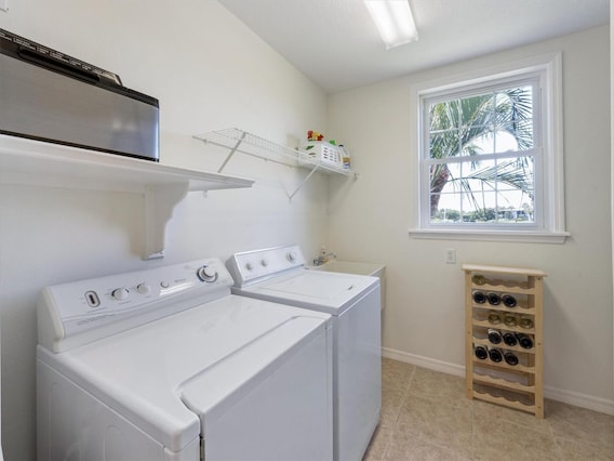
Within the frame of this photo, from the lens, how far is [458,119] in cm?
242

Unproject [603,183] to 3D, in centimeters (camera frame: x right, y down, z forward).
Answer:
(195, -31, 184)

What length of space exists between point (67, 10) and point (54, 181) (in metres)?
0.63

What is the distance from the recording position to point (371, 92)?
2637 mm

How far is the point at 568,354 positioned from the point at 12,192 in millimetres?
3116

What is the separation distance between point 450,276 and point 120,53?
2501 mm

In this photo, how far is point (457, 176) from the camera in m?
2.41

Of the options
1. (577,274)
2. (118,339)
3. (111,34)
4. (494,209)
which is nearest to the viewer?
(118,339)

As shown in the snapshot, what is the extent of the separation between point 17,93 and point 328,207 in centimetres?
233

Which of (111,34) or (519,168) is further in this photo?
(519,168)

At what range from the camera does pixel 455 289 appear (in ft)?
7.54

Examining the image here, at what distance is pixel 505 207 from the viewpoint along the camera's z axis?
2232 mm

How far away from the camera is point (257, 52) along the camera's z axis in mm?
1963

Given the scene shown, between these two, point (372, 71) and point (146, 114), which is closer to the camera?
point (146, 114)

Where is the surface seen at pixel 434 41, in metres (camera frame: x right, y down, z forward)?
(0.89, -1.32, 1.99)

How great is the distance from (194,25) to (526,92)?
7.79ft

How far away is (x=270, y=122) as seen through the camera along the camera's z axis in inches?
81.7

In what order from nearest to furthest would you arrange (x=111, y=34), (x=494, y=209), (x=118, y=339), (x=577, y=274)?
(x=118, y=339), (x=111, y=34), (x=577, y=274), (x=494, y=209)

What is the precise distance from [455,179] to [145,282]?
7.81 ft

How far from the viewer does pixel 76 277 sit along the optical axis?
1081 millimetres

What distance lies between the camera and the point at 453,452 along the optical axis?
1.56 metres

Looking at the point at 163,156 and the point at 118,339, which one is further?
the point at 163,156

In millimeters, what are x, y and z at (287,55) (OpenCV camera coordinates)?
(-150, -1336, 2201)
